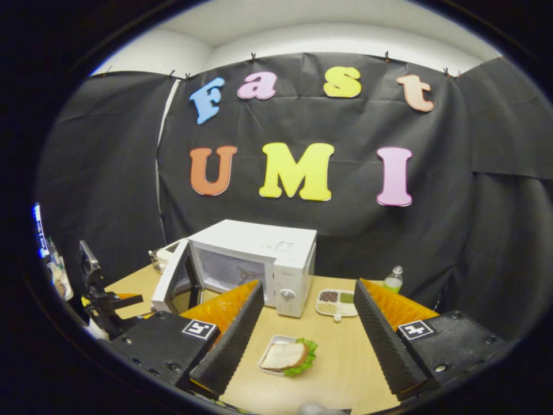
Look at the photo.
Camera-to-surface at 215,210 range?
about 1.008 m

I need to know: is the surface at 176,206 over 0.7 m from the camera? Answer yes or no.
yes

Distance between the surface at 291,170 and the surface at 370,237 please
about 0.518 m

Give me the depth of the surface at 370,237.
about 0.767 m

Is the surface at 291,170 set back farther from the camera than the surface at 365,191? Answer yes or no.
yes

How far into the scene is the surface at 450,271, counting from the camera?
about 0.596 m

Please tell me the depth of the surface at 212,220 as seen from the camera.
about 1.025 m

